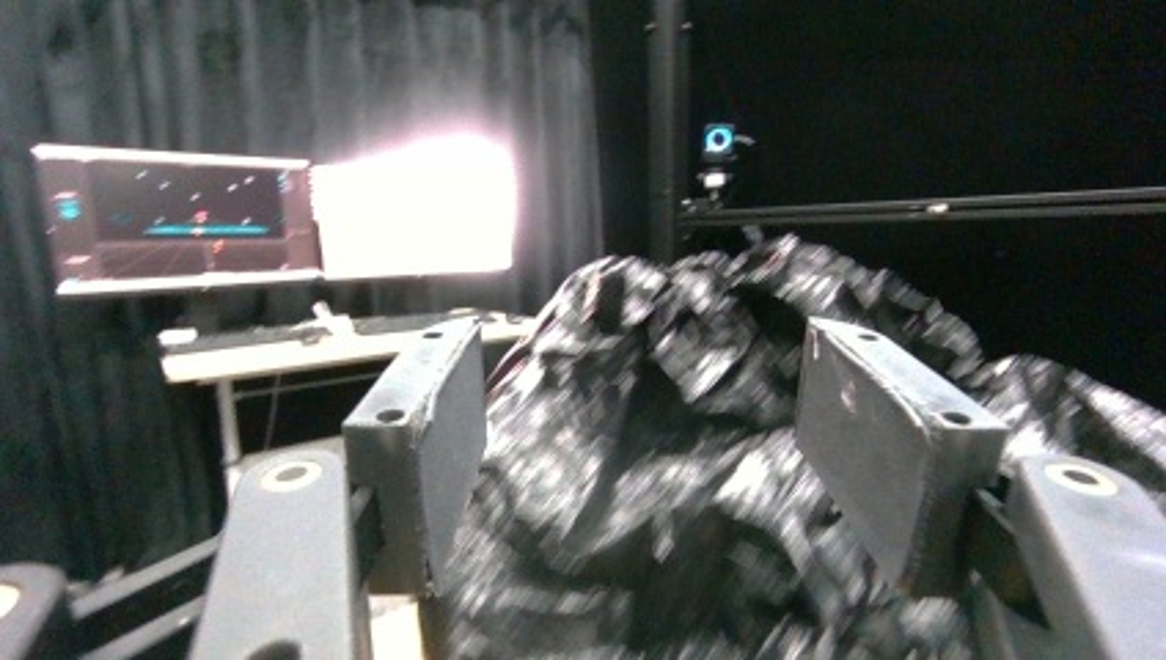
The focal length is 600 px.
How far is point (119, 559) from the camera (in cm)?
173.4
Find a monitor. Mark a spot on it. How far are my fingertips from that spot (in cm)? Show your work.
Where the fingertips would meet: pixel (634, 370), depth ~ 11.4 cm
Monitor: pixel (169, 221), depth ~ 153.1 cm
Ahead = object depth - fingertip depth = 153.1 - 11.4 = 141.7 cm
Right of the fingertips ~ -108.1 cm
Down from the fingertips ~ -29.0 cm
Total distance = sqrt(ahead**2 + right**2 + down**2) = sqrt(141.7**2 + (-108.1)**2 + (-29.0)**2) = 180.6 cm
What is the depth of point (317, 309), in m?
1.82
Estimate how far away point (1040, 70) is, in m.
0.98
